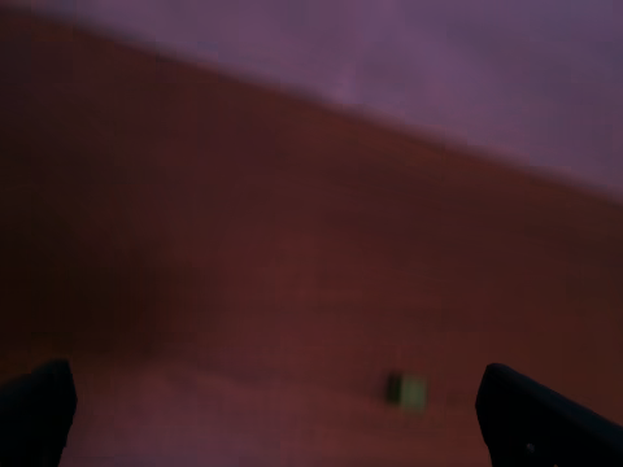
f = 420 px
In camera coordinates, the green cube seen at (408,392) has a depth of 0.431 m.
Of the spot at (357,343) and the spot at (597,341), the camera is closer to the spot at (357,343).
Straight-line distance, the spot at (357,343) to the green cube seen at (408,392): 0.068 m.
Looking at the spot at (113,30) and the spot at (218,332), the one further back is the spot at (113,30).
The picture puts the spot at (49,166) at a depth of 0.404 m.
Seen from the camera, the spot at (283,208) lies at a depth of 0.496 m.
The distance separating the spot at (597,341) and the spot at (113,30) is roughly 0.760 m.
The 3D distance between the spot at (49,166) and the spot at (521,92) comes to 0.576 m.
